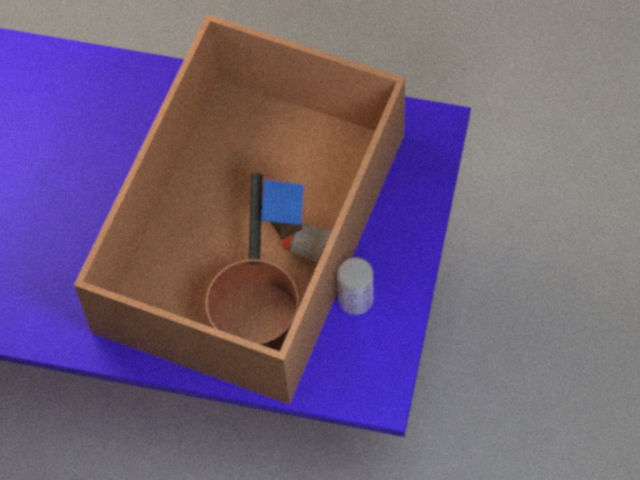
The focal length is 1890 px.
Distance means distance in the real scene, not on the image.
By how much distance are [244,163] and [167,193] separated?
16.1cm

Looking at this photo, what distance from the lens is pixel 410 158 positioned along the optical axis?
3665mm

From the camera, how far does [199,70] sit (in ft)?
11.80

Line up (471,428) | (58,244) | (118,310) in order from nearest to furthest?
(118,310) → (58,244) → (471,428)

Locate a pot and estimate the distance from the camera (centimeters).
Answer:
(253, 290), 354.6 centimeters

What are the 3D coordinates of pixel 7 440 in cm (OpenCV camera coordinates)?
(-68.1, 43.7, 410.9)

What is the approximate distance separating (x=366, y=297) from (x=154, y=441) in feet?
2.76

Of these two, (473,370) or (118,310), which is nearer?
(118,310)

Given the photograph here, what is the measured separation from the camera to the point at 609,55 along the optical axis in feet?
14.70

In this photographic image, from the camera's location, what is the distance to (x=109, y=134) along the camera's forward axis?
145.99 inches

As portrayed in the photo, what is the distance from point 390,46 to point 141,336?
134.5cm

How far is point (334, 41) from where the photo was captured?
4.52 metres

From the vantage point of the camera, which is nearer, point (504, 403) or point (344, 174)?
point (344, 174)

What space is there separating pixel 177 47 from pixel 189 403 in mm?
911

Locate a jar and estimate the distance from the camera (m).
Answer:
(308, 242), 3.524 m

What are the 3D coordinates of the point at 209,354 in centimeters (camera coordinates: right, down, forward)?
(-19.8, 20.5, 337.7)

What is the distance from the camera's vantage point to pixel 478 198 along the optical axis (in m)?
4.33

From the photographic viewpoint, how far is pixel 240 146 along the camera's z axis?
3.68m

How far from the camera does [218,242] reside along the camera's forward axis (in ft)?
11.80
